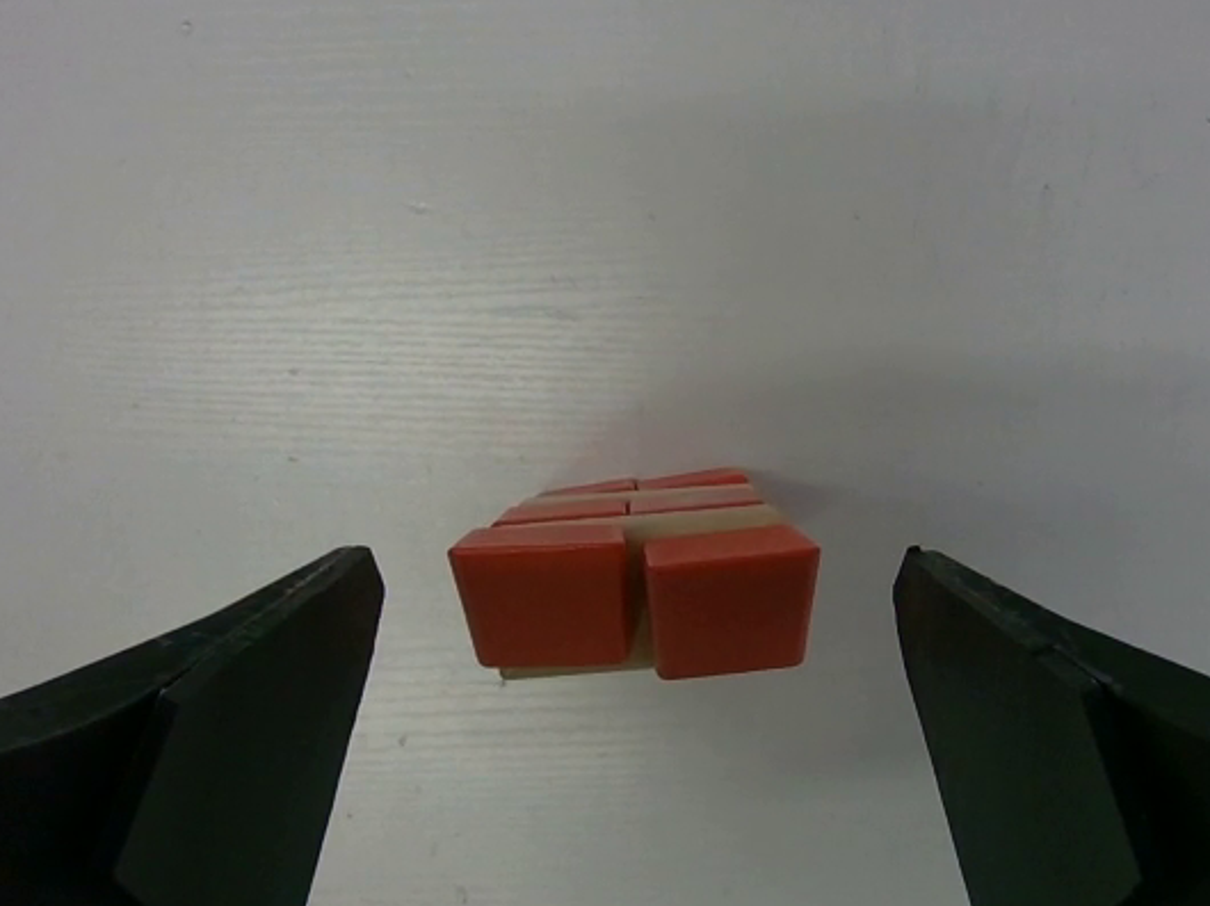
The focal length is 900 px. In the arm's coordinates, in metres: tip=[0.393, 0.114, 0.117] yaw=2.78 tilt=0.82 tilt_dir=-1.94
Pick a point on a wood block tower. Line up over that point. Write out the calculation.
Wood block tower: pixel (635, 585)
Going straight down, the gripper lands at: (631, 564)
Gap right in the picture ≈ 0.001 m
Gap up in the picture ≈ -0.006 m
Picture right, in the arm's axes = (cos(yaw), sin(yaw)) = (cos(2.78), sin(2.78)) = (-0.935, 0.354)
Picture up, in the arm's axes = (-sin(yaw), cos(yaw)) = (-0.354, -0.935)
Move = gap right × picture right + gap up × picture up = 0.001 × (-0.935, 0.354) + (-0.006) × (-0.354, -0.935) = (0.001, 0.006) m
Target = tip + move = (0.393, 0.114) + (0.001, 0.006) = (0.394, 0.120) m
Length of the move = √(0.001² + 0.006²) = 0.006 m
Lined up already (within 0.02 m)? 0.006 < 0.02, so yes
